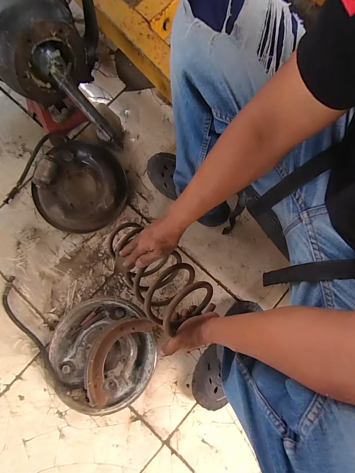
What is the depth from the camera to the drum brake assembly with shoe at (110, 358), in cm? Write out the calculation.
Edge pixels: (101, 297), (101, 416)
Physical size across the view ≈ 31.3 cm
Apparent size = 416 − 297 = 119 px
Focal length ≈ 220 px
Depth = focal length × physical size / apparent size = 220 × 31.3 / 119 = 57.9 cm
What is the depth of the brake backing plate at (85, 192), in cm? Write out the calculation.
Edge pixels: (31, 186), (128, 186)
Physical size across the view ≈ 28.4 cm
Apparent size = 128 − 31 = 97 px
Depth = focal length × physical size / apparent size = 220 × 28.4 / 97 = 64.4 cm
